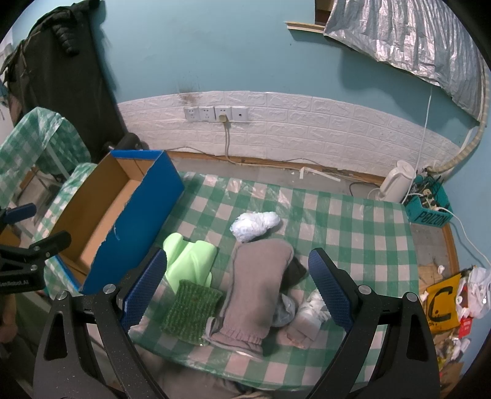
If only the right half of the picture were kept, would the part of the empty blue cardboard box at column 147, row 196 be cropped out?
yes
Turned upside down by a half turn, would the image show the white kettle at column 395, row 181 in its right half?
no
